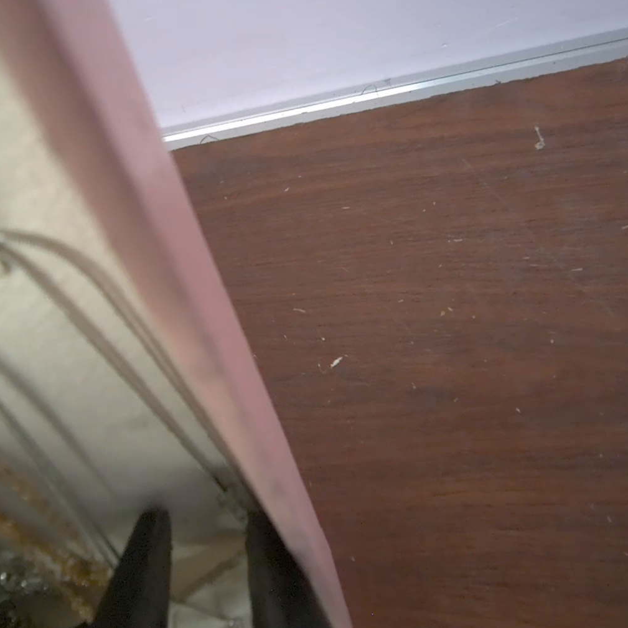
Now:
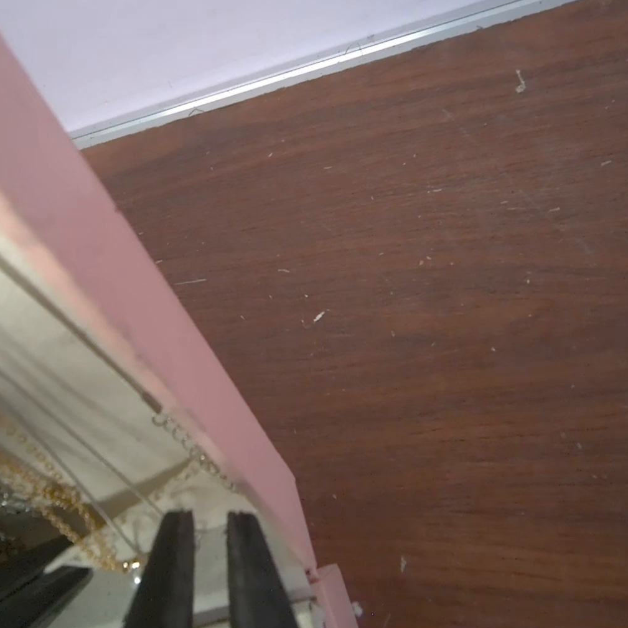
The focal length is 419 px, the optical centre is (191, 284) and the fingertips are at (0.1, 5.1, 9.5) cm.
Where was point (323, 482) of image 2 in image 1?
[340, 541]
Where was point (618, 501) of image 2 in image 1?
out of view
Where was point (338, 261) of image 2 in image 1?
[357, 305]
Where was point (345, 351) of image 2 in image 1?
[364, 401]
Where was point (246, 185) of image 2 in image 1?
[260, 218]
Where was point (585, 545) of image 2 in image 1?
out of view
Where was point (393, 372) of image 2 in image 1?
[414, 427]
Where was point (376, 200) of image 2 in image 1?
[396, 245]
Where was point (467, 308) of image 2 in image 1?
[490, 365]
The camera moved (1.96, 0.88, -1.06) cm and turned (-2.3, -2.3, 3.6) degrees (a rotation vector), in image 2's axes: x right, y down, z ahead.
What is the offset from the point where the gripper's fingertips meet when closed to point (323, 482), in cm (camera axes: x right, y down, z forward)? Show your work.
Same point in image 1: (340, 541)
Lens distortion: small
Corrected for the turn = (340, 541) rotated by (2.3, 2.3, -3.6) degrees = (371, 512)
Disparity in x = 371 - 323 = 48 px
Pixels from centre = 371 - 191 = 180 px
Depth = (focal length · move right - pixels from centre · move ahead) / disparity = (419 · 1.96 - 180 · (-1.06)) / 48 = (821.24 - (-190.8)) / 48 = 1012.04 / 48 = 21.1 cm
Right of the camera ≈ 6.6 cm
Down from the camera ≈ 9.3 cm
Offset = (right, down, depth) - fingertips = (6.6, 9.3, 21.1) - (0.1, 5.1, 9.5) = (6.5, 4.2, 11.6) cm
Between the fingers? no
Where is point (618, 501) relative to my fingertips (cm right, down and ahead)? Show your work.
Same point in image 1: out of view, so can't triangulate
Depth ≈ 17.4 cm
Right of the camera ≈ 17.8 cm
Down from the camera ≈ 8.5 cm
Offset = (right, down, depth) - fingertips = (17.8, 8.5, 17.4) - (0.1, 5.1, 9.5) = (17.7, 3.4, 7.9) cm
Between the fingers? no
